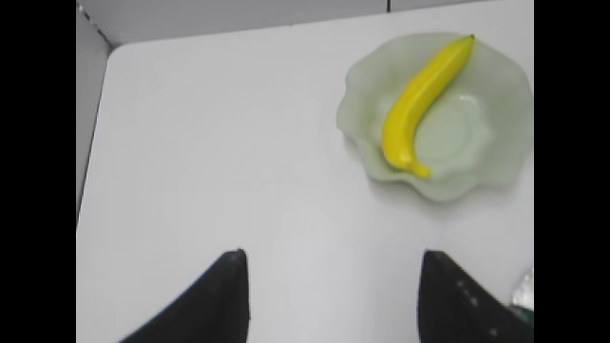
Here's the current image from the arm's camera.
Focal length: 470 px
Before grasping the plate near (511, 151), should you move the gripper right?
yes
